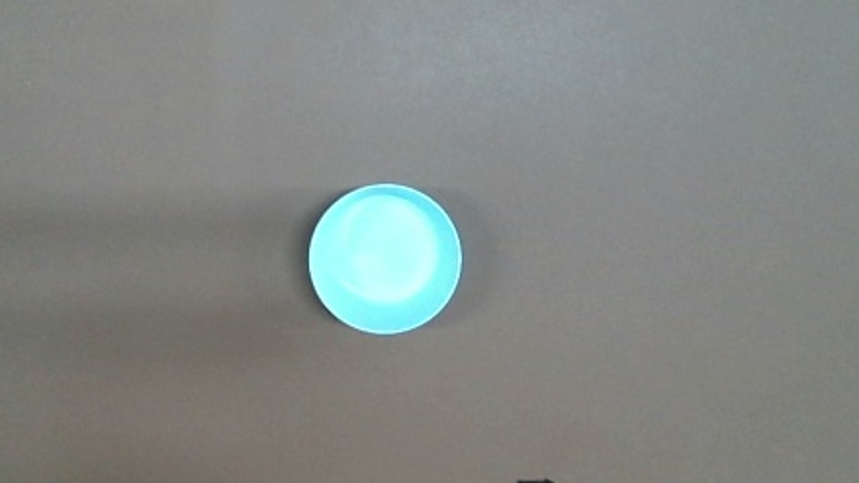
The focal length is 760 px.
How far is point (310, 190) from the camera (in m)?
0.632
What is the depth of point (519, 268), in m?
0.639
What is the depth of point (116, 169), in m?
0.633
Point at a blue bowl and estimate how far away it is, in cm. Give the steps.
Pixel: (384, 255)
Edges: (310, 259), (460, 259)
Size in the image = 460 - 310 = 150 px
True size ≈ 12.2 cm
Depth = focal length × true size / size in the image = 760 × 12.2 / 150 = 61.8 cm
